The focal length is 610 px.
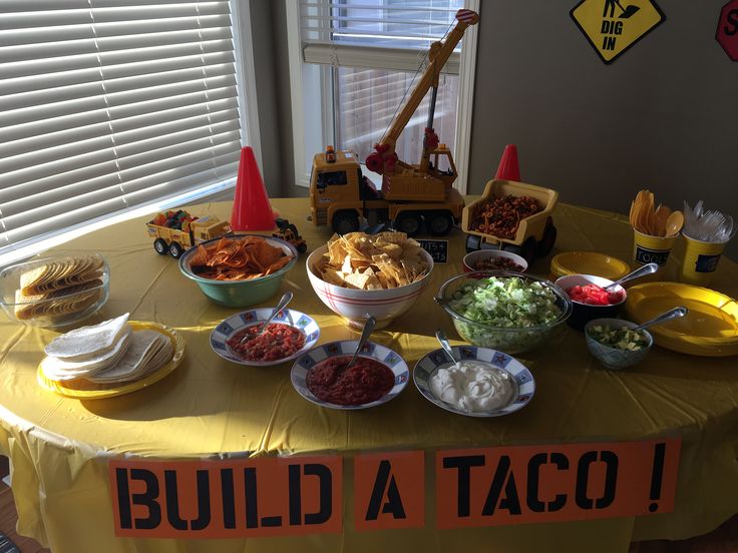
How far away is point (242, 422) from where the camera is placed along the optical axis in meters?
1.10

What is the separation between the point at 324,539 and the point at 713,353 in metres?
0.87

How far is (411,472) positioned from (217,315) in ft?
2.13

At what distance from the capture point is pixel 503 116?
8.60 ft

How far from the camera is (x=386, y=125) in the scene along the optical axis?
3.11 m

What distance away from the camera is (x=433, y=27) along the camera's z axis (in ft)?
8.80

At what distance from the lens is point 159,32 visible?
272 centimetres

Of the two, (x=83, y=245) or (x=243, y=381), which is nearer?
(x=243, y=381)

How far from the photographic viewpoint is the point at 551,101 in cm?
250

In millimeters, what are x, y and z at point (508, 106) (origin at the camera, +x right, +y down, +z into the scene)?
(600, -728, 2594)

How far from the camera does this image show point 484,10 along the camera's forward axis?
248 cm

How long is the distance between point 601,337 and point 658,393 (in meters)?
0.16

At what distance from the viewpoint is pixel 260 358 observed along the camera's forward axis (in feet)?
4.08

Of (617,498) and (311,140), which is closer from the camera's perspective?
(617,498)

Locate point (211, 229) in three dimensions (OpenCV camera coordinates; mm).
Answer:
(-446, -132, 1711)

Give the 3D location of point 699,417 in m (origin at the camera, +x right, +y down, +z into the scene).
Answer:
(0.60, 0.26, 1.10)

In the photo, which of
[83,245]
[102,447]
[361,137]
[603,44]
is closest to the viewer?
[102,447]

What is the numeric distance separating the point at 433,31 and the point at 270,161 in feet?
3.79

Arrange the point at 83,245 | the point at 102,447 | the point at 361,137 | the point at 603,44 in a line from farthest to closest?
1. the point at 361,137
2. the point at 603,44
3. the point at 83,245
4. the point at 102,447

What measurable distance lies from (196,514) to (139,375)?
11.4 inches

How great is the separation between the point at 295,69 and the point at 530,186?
1.72 meters

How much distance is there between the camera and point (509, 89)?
2.56 metres

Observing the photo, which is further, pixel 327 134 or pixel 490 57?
pixel 327 134
